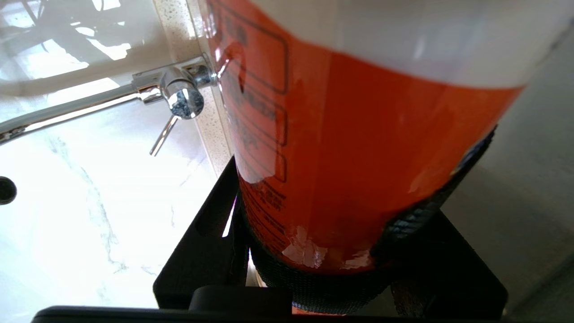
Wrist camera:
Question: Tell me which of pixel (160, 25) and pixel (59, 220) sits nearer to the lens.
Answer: Looks like pixel (160, 25).

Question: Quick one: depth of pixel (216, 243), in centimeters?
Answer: It's roughly 7.8 centimetres from the lens.

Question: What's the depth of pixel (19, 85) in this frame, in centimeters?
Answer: 37.3 centimetres, roughly.

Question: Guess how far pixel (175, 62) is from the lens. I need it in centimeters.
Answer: 44.5 centimetres or so.

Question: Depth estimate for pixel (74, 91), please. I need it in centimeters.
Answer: I'd say 40.5 centimetres.

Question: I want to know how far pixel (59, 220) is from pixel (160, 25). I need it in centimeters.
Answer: 37.6 centimetres

